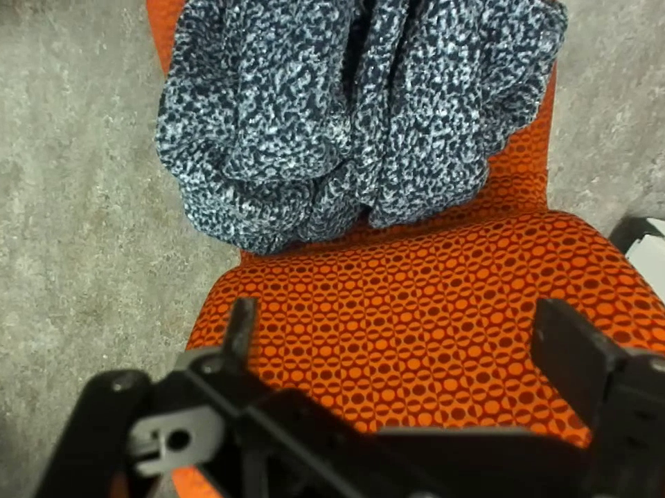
The actual distance between the fleece at pixel x=319, y=117 and the backrest at pixel x=521, y=164 is close to 0.36 m.
The camera is separated from the fleece at pixel x=319, y=117 by 0.51 m.
The distance between the lens and the backrest at pixel x=521, y=164 is 0.74 m.
The distance between the lens and point x=642, y=196 is 1.30 m.
From the lens, point x=643, y=217 is about 1.32 m away.
distance from point x=643, y=217 to point x=384, y=323 is roughly 1.05 m
In terms of distance to the camera, between point x=656, y=410 and point x=646, y=30 the larger belongs to point x=646, y=30.
